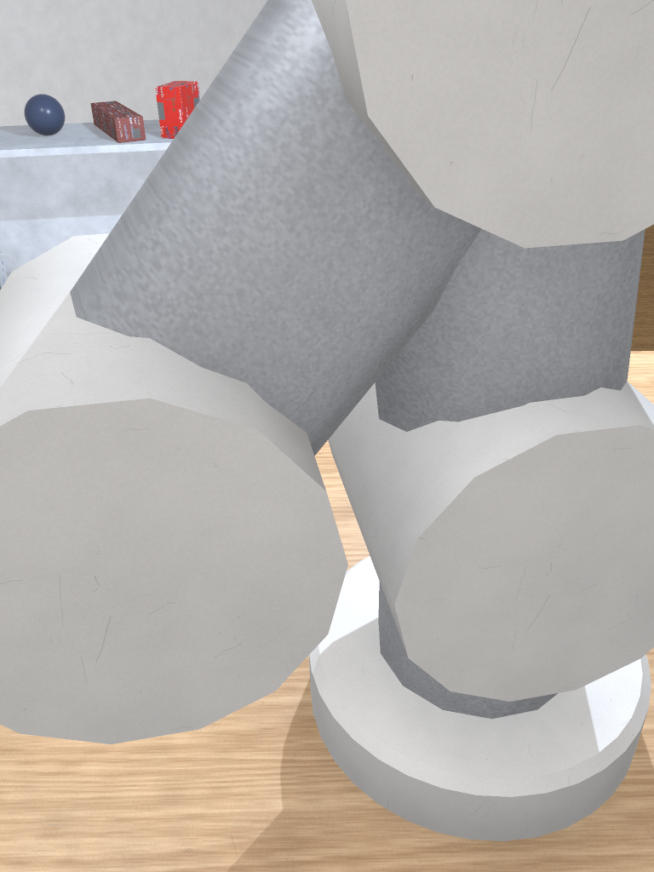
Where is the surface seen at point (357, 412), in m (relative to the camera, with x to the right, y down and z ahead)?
(0.011, -0.008, 0.268)

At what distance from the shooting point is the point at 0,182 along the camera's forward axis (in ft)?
4.865

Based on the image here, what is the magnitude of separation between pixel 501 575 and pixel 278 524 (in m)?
0.078

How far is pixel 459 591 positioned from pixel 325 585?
50 mm

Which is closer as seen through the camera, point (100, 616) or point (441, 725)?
point (100, 616)

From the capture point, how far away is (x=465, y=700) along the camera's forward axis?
28.6 centimetres

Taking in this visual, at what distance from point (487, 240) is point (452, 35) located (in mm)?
56

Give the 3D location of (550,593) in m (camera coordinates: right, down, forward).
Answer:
(0.067, 0.047, 0.231)

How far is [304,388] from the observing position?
7.48 inches

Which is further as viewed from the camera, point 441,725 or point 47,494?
point 441,725

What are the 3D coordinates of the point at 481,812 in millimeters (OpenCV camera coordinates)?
(55, 133, 271)

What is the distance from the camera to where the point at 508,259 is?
192mm

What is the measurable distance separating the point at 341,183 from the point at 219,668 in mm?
125

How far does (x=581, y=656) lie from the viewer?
250 millimetres

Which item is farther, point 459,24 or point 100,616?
point 100,616

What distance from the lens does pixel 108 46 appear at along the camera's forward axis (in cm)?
312.4

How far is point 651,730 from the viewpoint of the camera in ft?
1.058

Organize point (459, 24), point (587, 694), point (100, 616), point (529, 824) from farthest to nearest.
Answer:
point (587, 694) → point (529, 824) → point (100, 616) → point (459, 24)

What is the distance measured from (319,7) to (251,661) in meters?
0.156

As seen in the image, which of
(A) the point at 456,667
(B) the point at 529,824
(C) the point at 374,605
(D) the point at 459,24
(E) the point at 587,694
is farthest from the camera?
(C) the point at 374,605

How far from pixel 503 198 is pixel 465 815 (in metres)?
0.216

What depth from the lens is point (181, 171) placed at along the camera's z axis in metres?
0.182

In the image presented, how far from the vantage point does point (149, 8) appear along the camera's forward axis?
321.7 cm
